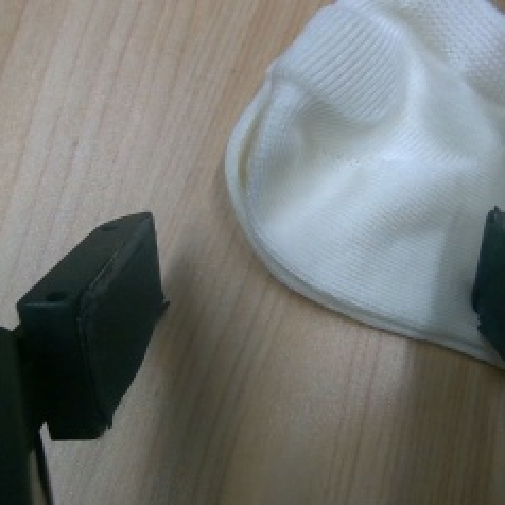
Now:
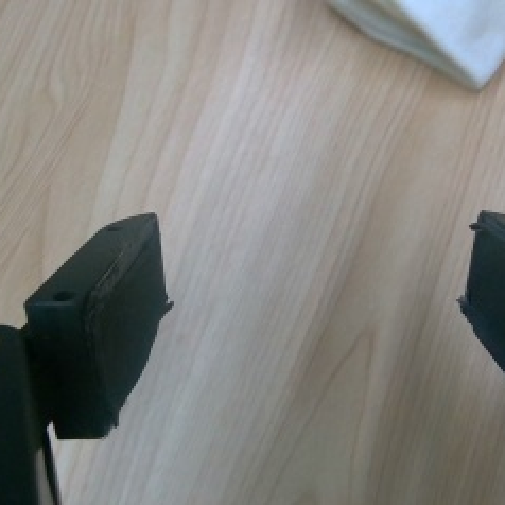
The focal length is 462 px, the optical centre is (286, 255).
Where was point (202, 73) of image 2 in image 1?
out of view
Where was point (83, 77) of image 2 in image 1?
out of view
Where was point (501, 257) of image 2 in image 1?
on the gripper
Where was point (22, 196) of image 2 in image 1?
out of view
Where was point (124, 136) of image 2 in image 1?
out of view
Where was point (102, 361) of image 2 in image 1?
on the gripper
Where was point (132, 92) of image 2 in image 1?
out of view
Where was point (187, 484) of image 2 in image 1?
out of view
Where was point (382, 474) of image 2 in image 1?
out of view
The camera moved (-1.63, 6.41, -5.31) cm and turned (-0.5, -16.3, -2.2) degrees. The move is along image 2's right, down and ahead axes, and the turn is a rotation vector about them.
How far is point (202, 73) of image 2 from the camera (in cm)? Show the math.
Match in image 1: out of view, so can't triangulate
Depth: about 17.8 cm
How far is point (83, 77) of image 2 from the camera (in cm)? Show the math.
Match in image 1: out of view, so can't triangulate
Depth: about 19.3 cm
